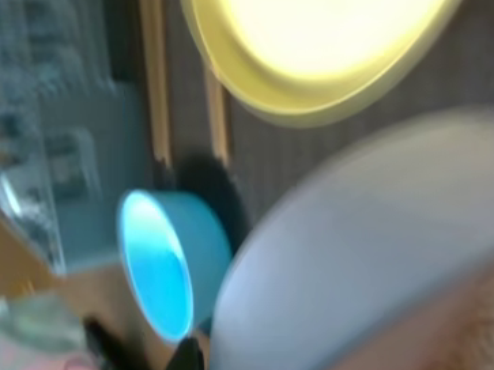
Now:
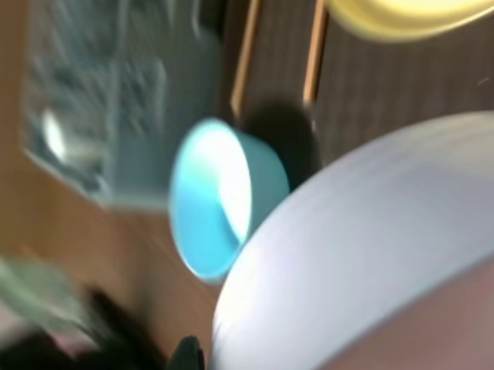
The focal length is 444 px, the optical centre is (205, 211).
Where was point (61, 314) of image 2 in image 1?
[71, 340]
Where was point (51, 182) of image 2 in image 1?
hidden
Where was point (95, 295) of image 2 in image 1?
[92, 328]
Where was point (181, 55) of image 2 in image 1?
[100, 113]
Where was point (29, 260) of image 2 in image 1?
[30, 295]
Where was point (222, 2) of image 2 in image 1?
[129, 48]
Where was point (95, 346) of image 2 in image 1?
out of view
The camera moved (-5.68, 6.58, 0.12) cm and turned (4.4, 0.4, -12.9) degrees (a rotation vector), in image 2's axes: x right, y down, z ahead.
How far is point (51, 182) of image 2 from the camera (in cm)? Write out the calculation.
Match in image 1: hidden, so can't triangulate
Depth ≈ 102.5 cm
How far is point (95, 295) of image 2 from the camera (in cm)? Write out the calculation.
Match in image 1: (92, 328)
Lens distortion: small
Without the rotation = (92, 328) rotated by (-4.4, -0.4, 12.9) degrees = (59, 336)
Disparity in y = 336 - 295 = 41 px
Pixels from centre = 336 - 211 = 125 px
Depth = (focal length · move down - pixels from centre · move ahead) / disparity = (444 · 6.58 - 125 · 0.12) / 41 = (2921.52 - 15) / 41 = 2906.52 / 41 = 70.9 cm
